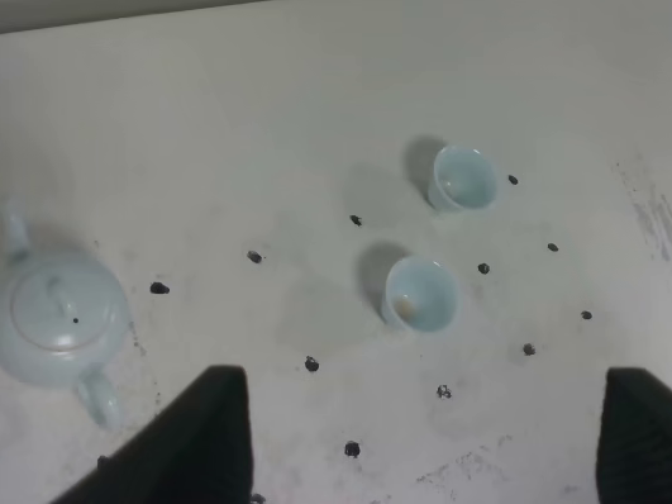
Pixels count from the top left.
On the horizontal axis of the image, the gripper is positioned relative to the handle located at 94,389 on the right.
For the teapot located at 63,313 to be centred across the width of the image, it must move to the right.
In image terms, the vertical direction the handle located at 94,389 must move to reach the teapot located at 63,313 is up.
